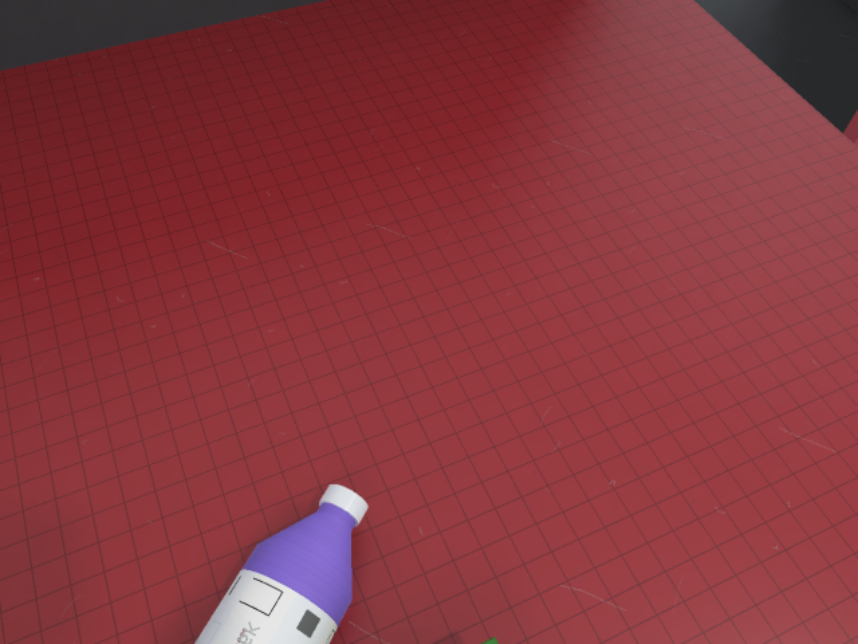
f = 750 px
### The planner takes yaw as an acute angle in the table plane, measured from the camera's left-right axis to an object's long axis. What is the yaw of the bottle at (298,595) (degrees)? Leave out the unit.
64

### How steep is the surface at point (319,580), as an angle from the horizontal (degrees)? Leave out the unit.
31

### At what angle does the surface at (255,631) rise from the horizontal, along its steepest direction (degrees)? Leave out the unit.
2

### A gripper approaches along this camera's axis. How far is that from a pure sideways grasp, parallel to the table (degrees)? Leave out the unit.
55

